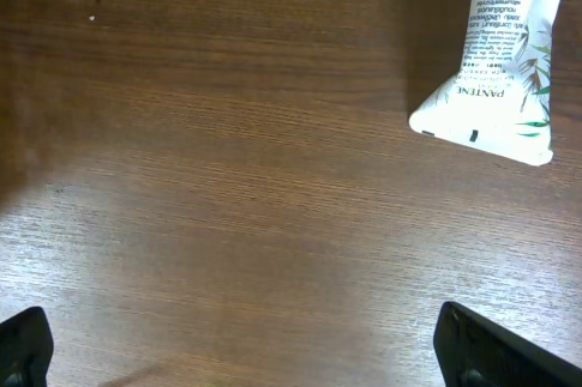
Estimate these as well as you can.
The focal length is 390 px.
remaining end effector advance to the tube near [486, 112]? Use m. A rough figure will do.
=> The tube near [486, 112]: 0.13 m.
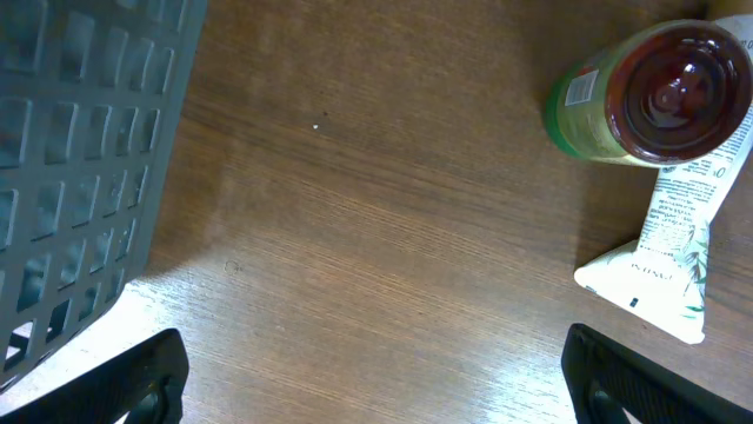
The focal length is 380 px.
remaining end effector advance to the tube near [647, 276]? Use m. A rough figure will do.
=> The tube near [647, 276]: 0.12 m.
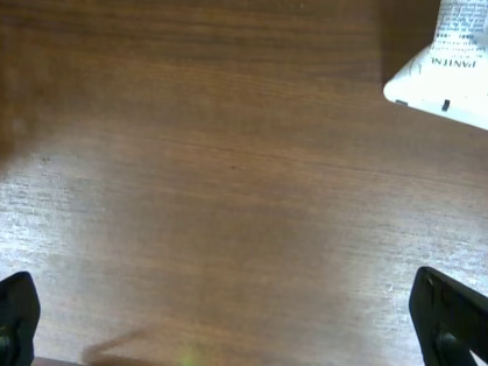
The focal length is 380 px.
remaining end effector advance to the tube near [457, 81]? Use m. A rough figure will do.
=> The tube near [457, 81]: 0.13 m.
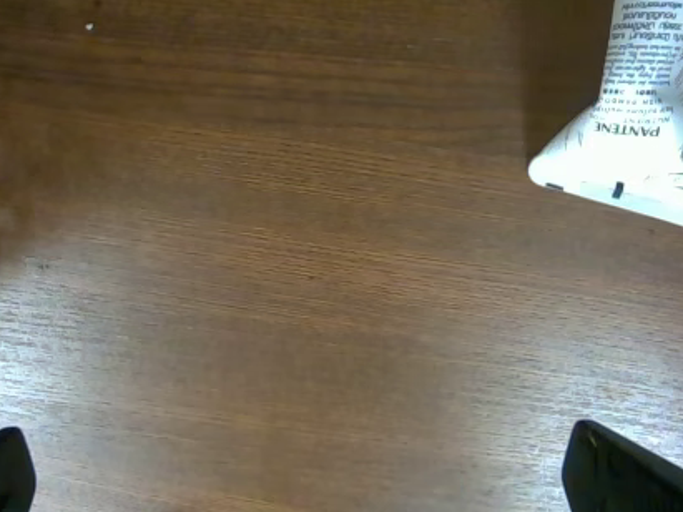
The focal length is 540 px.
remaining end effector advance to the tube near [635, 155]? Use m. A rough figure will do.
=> The tube near [635, 155]: 0.13 m.
